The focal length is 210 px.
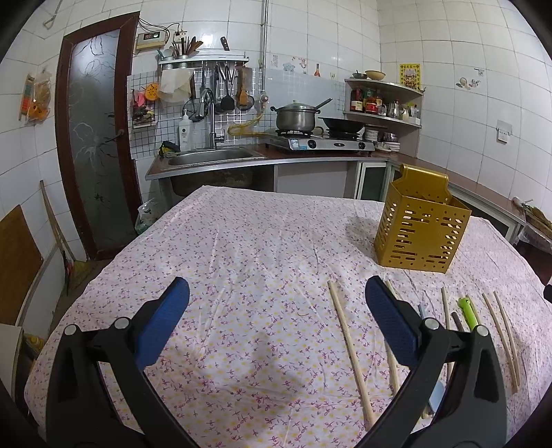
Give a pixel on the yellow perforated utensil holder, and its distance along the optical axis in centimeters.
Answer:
(422, 226), 28.4 centimeters

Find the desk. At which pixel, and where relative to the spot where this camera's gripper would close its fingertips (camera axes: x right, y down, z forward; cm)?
[241, 248], offset (-5.8, 1.4, 23.1)

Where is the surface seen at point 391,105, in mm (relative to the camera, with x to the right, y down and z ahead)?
(1026, -1019, 1479)

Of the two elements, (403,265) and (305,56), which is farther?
(305,56)

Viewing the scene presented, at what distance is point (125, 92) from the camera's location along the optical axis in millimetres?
946

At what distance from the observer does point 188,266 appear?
311mm

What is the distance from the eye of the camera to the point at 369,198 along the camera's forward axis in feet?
4.90

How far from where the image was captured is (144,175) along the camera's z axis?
1268 millimetres

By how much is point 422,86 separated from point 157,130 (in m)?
2.25

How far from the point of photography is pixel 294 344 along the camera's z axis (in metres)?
0.21

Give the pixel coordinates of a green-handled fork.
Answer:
(468, 312)

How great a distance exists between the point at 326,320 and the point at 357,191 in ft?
4.22

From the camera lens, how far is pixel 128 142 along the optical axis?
43.96 inches

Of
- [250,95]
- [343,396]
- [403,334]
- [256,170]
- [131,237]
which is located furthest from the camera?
[131,237]

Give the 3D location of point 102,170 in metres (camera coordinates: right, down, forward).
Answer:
(-1.231, -0.353, 1.113)

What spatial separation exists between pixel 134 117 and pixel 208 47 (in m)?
0.70

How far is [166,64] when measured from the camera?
36.18 inches

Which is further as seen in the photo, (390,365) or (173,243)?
(173,243)

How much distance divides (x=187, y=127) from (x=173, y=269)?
1.20m

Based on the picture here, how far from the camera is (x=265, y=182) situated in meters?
1.13
